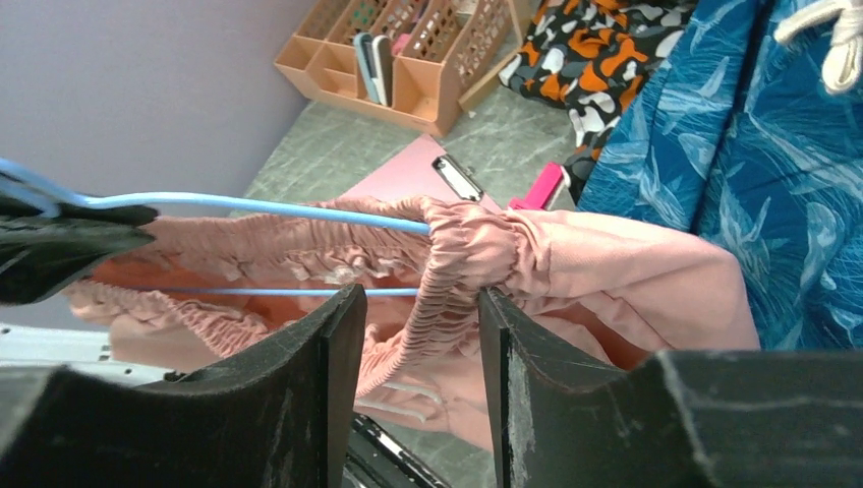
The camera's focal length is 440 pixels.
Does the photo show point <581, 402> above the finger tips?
no
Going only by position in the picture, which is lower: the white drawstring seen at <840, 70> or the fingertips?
the fingertips
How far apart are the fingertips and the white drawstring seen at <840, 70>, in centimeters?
~25.2 cm
